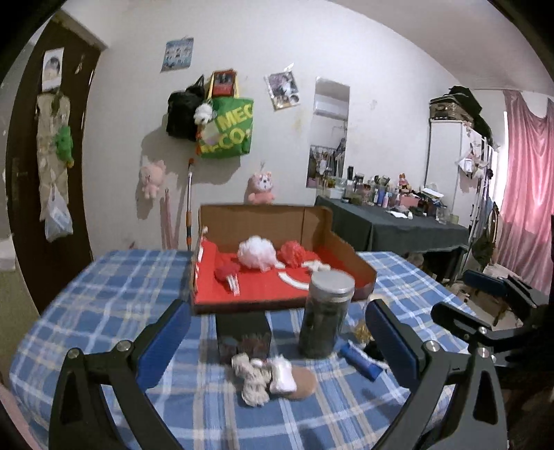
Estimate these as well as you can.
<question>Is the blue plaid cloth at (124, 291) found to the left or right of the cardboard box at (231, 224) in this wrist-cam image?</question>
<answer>left</answer>
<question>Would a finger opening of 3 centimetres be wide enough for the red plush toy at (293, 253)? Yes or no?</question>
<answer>no</answer>
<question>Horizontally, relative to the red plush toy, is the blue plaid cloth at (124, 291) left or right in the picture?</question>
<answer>left</answer>
